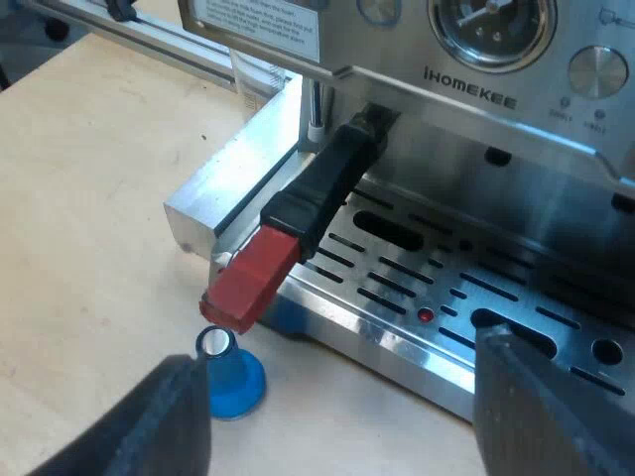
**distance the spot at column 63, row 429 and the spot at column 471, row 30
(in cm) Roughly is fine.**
About 36 cm apart.

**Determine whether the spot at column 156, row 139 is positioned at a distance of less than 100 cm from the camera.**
Yes

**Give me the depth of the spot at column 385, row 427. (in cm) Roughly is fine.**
Around 41 cm.

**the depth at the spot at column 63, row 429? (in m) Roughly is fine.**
That's 0.41 m.

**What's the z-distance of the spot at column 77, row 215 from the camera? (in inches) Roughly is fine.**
Maybe 21 in.

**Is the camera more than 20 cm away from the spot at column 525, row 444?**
No

